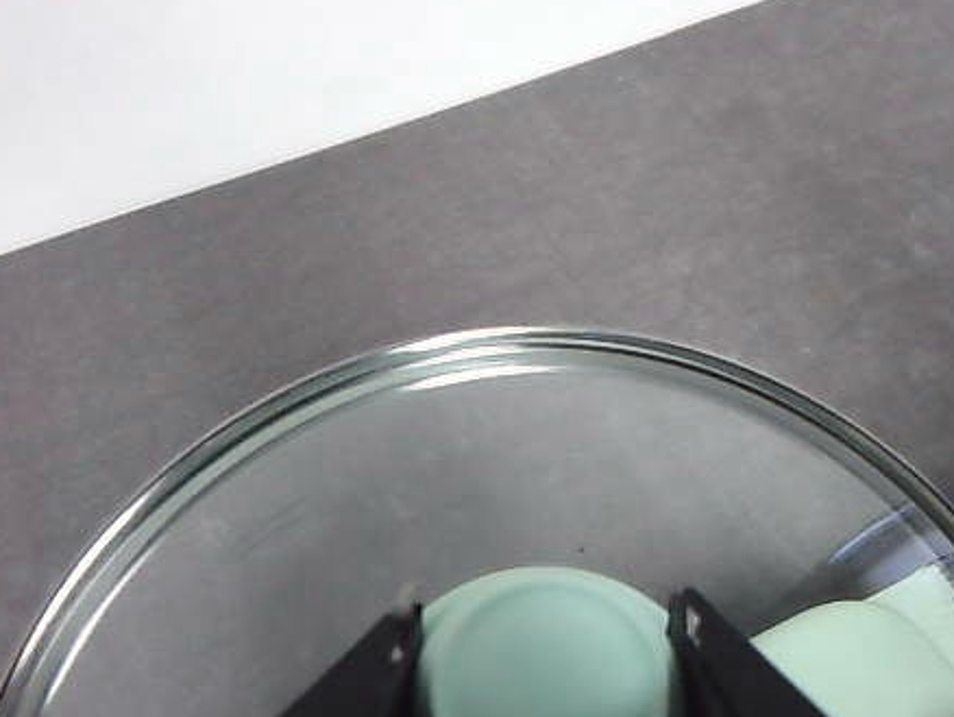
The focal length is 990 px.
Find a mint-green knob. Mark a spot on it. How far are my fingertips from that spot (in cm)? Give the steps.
Where the fingertips would meet: at (555, 629), depth: about 12.3 cm
Mint-green knob: at (547, 715), depth: about 10.1 cm
Forward = object depth - fingertip depth = 10.1 - 12.3 = -2.2 cm
Right of the fingertips: about -0.1 cm
Down from the fingertips: about 0.4 cm
Distance = sqrt(forward^2 + right^2 + down^2) = sqrt((-2.2)^2 + (-0.1)^2 + 0.4^2) = 2.2 cm
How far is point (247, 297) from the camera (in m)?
0.506
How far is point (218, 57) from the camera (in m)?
0.493
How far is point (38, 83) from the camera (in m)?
0.458
